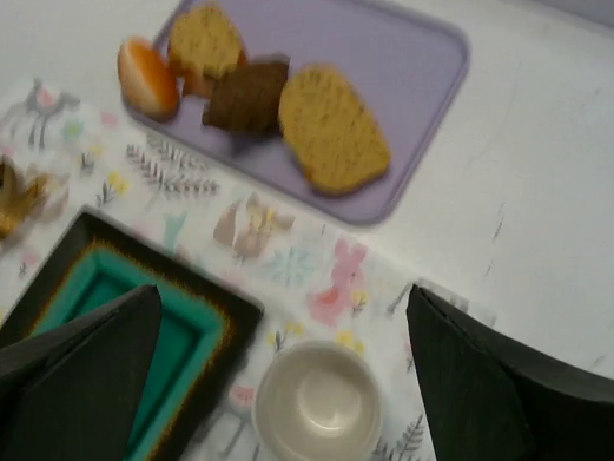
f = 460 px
**Question:** Roughly how far is the spot at (99, 221) from the spot at (162, 397) in the actual scene? Spell it out.
**Answer:** Seventeen centimetres

**Question:** In this picture, how far from the camera is the spot at (303, 63)? Spell it out.
**Answer:** Forty-seven centimetres

**Question:** Please compute the straight-line distance between the spot at (469, 66) and the spot at (562, 130). Spell it out.
**Answer:** Ten centimetres

**Question:** In this picture, how far from the camera is the spot at (162, 397)? Spell it out.
**Answer:** Thirty-eight centimetres

**Question:** distance camera the spot at (469, 66)
Spell it out.
**Answer:** Forty-five centimetres

